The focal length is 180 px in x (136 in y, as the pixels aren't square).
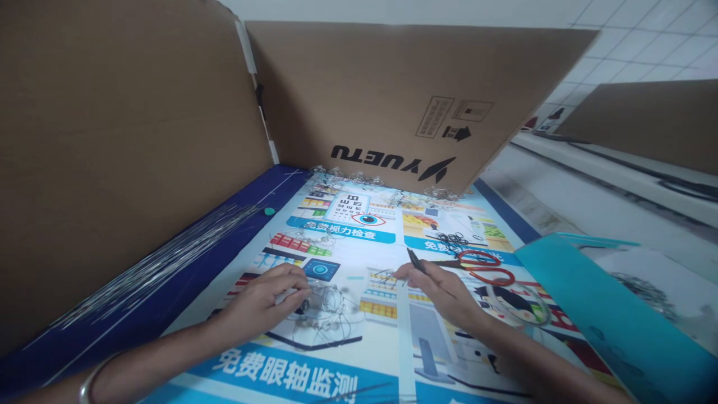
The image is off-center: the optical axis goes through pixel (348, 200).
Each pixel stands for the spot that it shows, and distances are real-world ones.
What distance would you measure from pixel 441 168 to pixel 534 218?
1.210ft

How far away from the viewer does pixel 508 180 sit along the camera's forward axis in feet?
2.358

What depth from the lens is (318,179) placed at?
0.547m

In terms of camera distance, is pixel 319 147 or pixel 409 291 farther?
pixel 319 147

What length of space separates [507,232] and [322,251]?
1.569 feet

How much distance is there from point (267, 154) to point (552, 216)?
3.058 feet

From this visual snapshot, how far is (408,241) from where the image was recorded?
39.1 centimetres

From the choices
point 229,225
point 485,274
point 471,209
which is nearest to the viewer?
point 485,274

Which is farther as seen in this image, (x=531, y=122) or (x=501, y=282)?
(x=531, y=122)

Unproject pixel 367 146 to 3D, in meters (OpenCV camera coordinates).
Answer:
(0.057, -0.211, 0.523)

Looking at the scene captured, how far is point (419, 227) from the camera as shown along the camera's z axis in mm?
436

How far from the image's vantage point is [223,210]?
0.425 m

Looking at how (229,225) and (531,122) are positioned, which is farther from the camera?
(531,122)

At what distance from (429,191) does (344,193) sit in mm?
252

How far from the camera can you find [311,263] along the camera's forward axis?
0.322m

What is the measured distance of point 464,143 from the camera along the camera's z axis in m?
0.436

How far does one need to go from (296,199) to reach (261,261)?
231 mm

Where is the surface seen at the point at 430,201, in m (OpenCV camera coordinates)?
(0.245, 0.006, 0.528)

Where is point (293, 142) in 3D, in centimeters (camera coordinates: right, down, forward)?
(-18.4, -26.0, 59.8)

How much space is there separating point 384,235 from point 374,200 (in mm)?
161

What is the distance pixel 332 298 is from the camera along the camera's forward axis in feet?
0.868

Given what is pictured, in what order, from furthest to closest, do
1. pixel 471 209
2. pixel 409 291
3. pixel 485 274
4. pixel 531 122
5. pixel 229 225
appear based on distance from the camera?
pixel 531 122, pixel 471 209, pixel 229 225, pixel 485 274, pixel 409 291

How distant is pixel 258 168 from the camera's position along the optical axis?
22.42 inches
